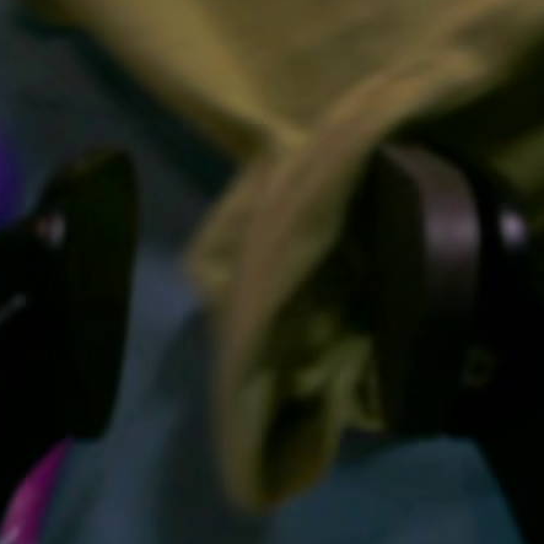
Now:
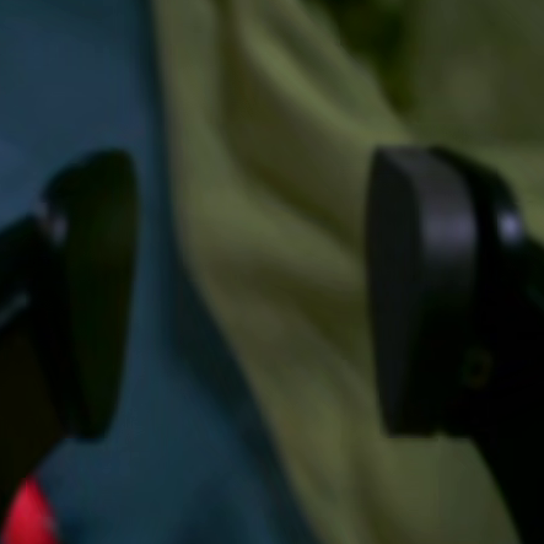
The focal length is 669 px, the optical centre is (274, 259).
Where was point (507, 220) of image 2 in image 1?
on the gripper
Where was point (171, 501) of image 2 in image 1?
out of view
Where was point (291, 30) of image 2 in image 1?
out of view
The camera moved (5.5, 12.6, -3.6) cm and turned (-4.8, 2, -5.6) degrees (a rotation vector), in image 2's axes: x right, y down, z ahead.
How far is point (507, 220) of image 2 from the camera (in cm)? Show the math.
In image 1: it moves with the camera, so can't triangulate
Estimated depth ~ 8.2 cm
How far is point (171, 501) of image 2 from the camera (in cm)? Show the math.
In image 1: out of view, so can't triangulate
Estimated depth ~ 24.1 cm
